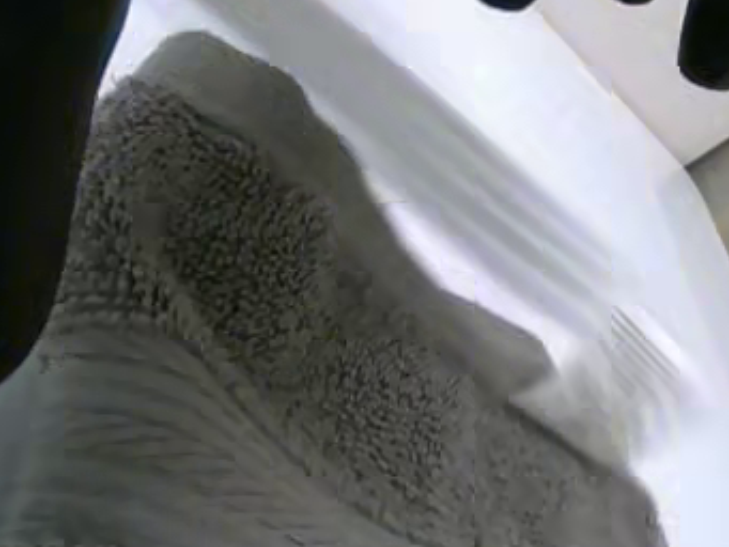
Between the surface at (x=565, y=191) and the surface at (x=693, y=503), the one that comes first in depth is the surface at (x=693, y=503).
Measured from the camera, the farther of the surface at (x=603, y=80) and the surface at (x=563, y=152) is the surface at (x=603, y=80).
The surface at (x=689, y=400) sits 47.8 cm from the camera.
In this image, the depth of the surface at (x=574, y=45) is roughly 72.6 cm.
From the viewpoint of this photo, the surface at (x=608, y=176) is 59.9 cm away.
